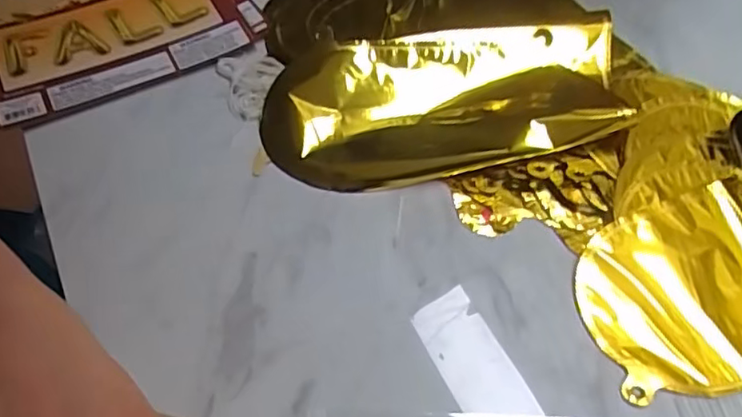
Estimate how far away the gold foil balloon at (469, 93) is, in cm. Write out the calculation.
Edges: (260, 132), (610, 79)
Physical span: about 23.6 cm
Span in the image = sqrt((610 - 260)^2 + (132 - 79)^2) = 354 px
Focal length: about 600 px
Depth = focal length * physical span / span in the image = 600 * 23.6 / 354 = 40.0 cm
